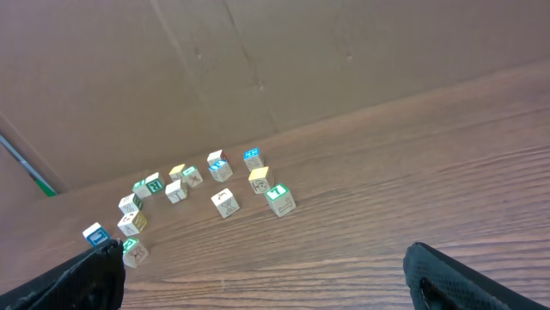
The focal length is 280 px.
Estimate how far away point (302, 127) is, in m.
0.622
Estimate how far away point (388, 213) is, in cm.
32.6
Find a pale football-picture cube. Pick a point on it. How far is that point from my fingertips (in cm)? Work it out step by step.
Where the fingertips would meet: pixel (271, 256), depth: about 9.5 cm
Pale football-picture cube: pixel (224, 201), depth: about 43.1 cm
Forward = object depth - fingertip depth = 43.1 - 9.5 = 33.6 cm
Right of the fingertips: about -7.4 cm
Down from the fingertips: about 3.8 cm
Straight-line distance = sqrt(forward^2 + right^2 + down^2) = sqrt(33.6^2 + (-7.4)^2 + 3.8^2) = 34.6 cm
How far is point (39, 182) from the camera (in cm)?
91.2
